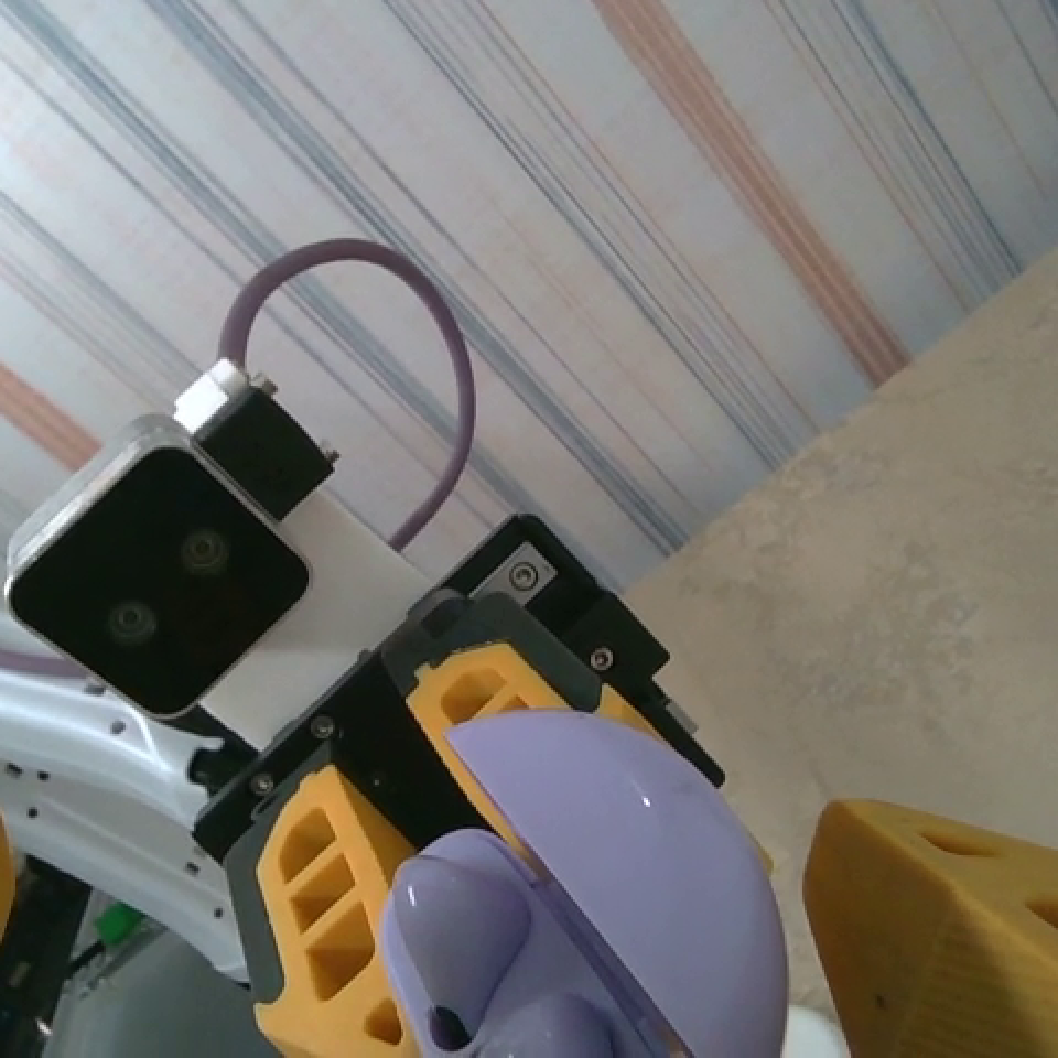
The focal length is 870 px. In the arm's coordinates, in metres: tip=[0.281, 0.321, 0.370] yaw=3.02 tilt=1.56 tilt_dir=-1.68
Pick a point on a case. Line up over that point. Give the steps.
Case: pixel (646, 884)
Where the gripper would land: (416, 844)
Offset right in the image ≈ 0.023 m
Offset up in the image ≈ -0.017 m
Image right, in the arm's axes = (cos(yaw), sin(yaw)) = (cos(3.02), sin(3.02)) = (-0.993, 0.121)
Image up, in the arm's axes = (-sin(yaw), cos(yaw)) = (-0.121, -0.993)
Move = offset right · image right + offset up · image up = 0.023 · (-0.993, 0.121) + (-0.017) · (-0.121, -0.993) = (-0.021, 0.020) m
Target = tip + move = (0.281, 0.321) + (-0.021, 0.020) = (0.260, 0.341) m
Distance to move = √((-0.021)² + 0.020²) = 0.029 m
Lined up before the move (within 0.02 m)? 0.029 ≥ 0.02, so no
